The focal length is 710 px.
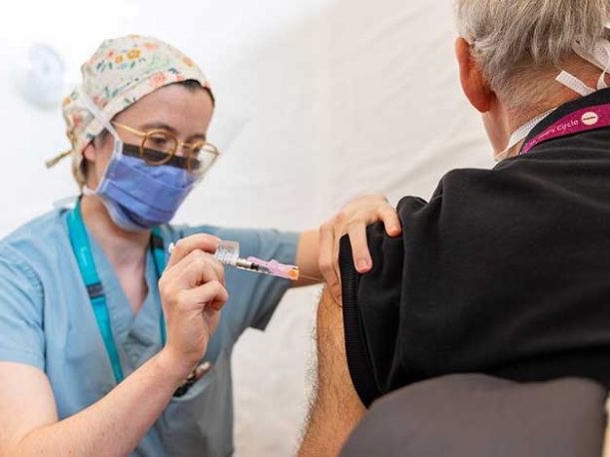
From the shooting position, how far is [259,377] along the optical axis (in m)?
2.27

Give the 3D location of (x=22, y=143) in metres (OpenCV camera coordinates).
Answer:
(-0.86, -0.26, 2.15)

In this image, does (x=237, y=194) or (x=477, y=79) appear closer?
(x=477, y=79)

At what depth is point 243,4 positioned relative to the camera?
2.27m

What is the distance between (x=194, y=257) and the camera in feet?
3.75

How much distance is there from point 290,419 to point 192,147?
1047 mm

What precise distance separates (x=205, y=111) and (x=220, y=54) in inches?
29.9

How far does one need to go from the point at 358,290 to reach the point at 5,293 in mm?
802

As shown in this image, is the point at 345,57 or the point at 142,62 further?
the point at 345,57

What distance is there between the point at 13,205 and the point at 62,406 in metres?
0.94

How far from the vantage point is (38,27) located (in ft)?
7.00

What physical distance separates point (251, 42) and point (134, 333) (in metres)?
1.15

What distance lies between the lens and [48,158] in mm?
2186

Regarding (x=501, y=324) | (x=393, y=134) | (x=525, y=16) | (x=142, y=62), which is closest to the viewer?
(x=501, y=324)

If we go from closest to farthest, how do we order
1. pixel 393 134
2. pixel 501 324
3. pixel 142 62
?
pixel 501 324, pixel 142 62, pixel 393 134

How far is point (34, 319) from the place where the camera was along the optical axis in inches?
54.5

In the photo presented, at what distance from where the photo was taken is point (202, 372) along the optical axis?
155 centimetres

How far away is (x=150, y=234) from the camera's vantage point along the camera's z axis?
1.66 metres

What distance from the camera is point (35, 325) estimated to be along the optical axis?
1.38m

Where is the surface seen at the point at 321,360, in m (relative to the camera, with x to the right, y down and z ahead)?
(0.02, 0.18, 0.97)

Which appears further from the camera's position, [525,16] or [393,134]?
[393,134]

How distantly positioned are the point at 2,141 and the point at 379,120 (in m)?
1.13

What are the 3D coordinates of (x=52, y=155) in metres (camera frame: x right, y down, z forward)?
(-0.78, -0.23, 2.19)
